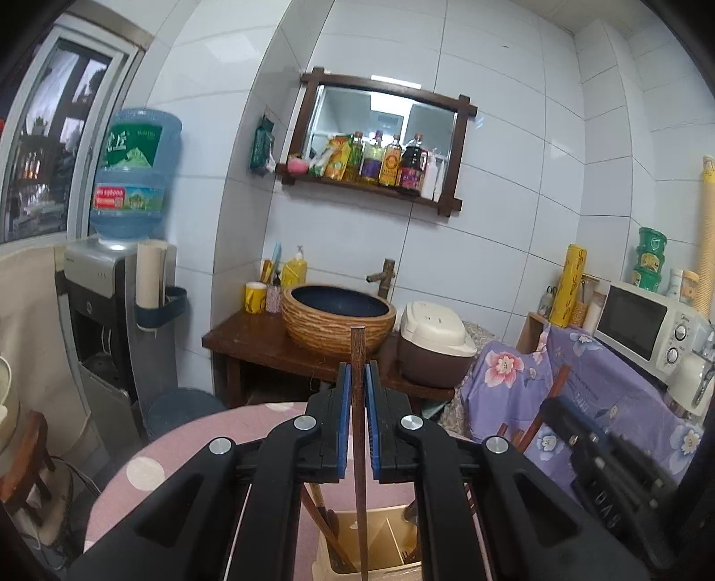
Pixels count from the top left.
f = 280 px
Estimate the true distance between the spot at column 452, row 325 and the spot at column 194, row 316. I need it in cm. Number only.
80.9
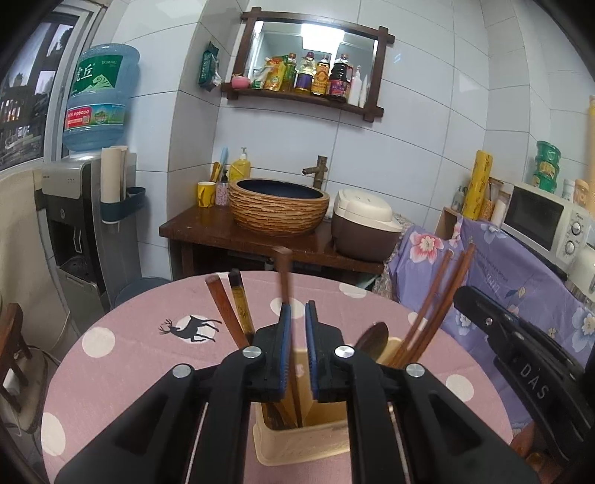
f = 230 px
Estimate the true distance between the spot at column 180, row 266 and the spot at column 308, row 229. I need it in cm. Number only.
56.6
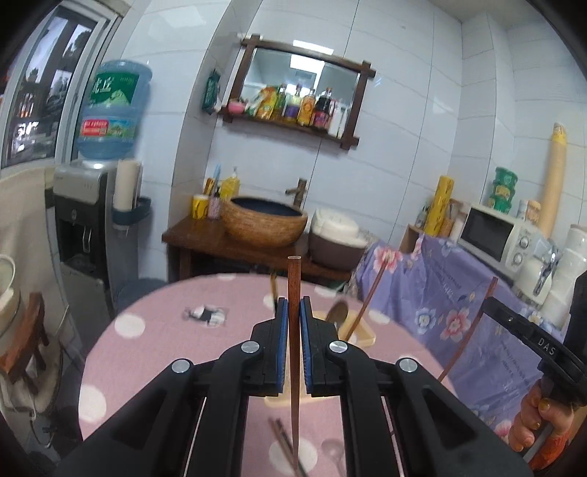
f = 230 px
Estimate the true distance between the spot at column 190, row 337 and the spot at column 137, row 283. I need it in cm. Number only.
66.9
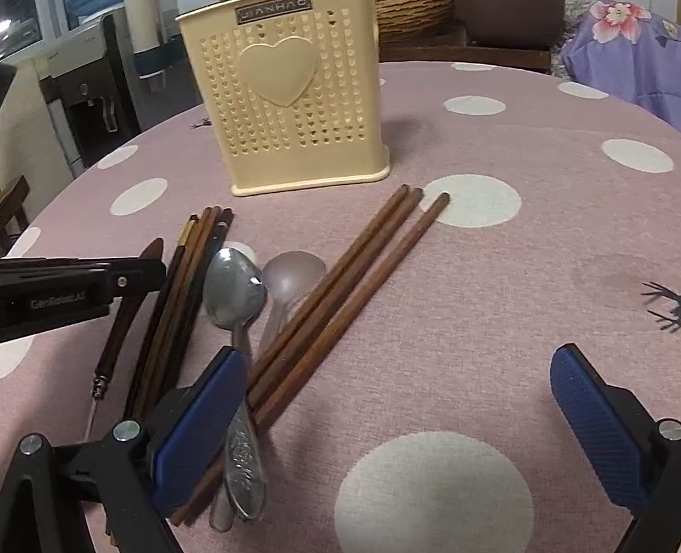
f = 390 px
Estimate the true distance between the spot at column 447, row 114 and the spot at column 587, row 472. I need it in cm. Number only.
36.9
